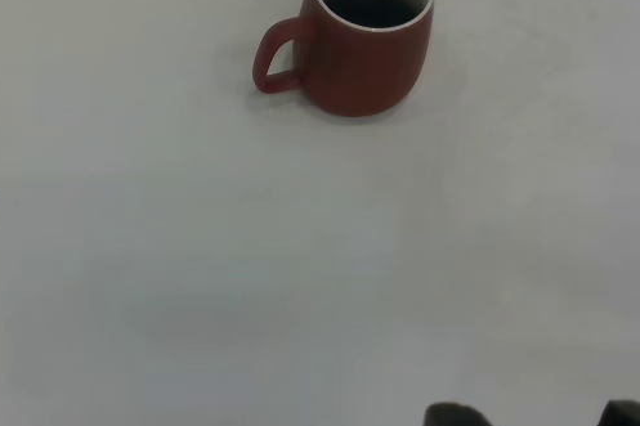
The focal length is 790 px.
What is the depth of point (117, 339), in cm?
50.2
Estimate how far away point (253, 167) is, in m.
0.558
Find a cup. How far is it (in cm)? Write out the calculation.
Pixel: (354, 70)
Opposite edges: (299, 15), (426, 53)
Size in pixels = sqrt((426 - 299)^2 + (53 - 15)^2) = 133 px
Real size ≈ 9.0 cm
Depth = focal length * real size / size in pixels = 790 * 9.0 / 133 = 53.5 cm
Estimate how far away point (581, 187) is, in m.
0.547
